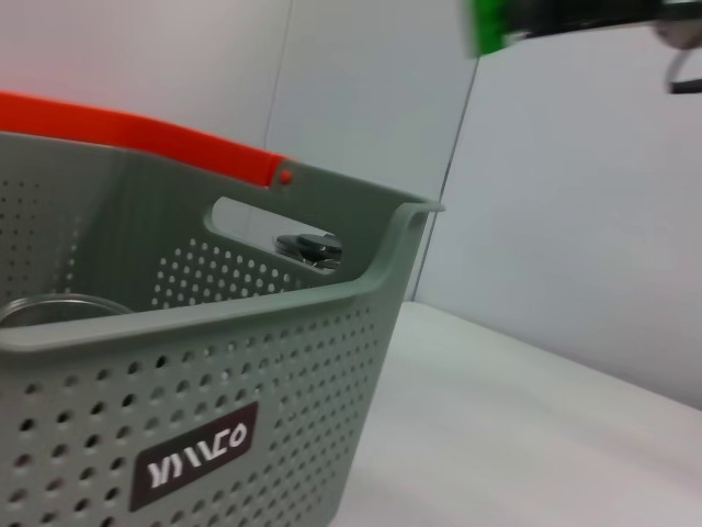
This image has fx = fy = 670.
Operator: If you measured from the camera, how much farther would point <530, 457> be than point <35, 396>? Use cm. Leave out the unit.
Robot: 37.8
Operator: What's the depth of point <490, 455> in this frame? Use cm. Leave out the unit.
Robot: 53.2
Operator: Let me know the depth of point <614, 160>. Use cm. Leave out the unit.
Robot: 82.3
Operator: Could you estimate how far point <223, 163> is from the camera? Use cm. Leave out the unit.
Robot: 44.8
